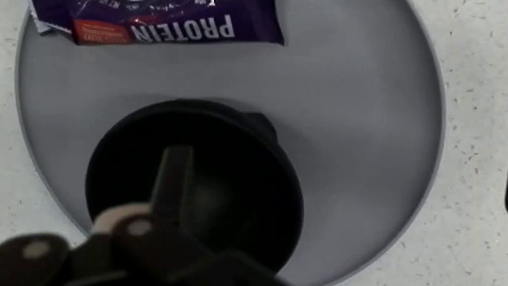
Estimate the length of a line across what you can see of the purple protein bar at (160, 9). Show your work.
Physical size ≈ 14.4 cm
Edge pixels: (31, 9), (276, 9)
Size in the image = 276 − 31 = 245 px
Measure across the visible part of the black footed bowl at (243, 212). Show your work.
Physical size ≈ 11.3 cm
Edge pixels: (99, 142), (302, 202)
Size in the image = √((302 − 99)² + (202 − 142)²) = 212 px
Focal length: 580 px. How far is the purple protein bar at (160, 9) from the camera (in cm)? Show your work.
Depth = focal length × physical size / size in the image = 580 × 14.4 / 245 = 34.1 cm
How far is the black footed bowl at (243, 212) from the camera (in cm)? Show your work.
Depth = focal length × physical size / size in the image = 580 × 11.3 / 212 = 30.9 cm
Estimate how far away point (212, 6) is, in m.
0.316
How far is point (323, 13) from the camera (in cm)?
33.4
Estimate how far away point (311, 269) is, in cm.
39.3
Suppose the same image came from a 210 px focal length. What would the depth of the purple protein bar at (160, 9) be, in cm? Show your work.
Depth = focal length × physical size / size in the image = 210 × 14.4 / 245 = 12.3 cm
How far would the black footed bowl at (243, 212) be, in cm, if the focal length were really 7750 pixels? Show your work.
Depth = focal length × physical size / size in the image = 7750 × 11.3 / 212 = 413.1 cm
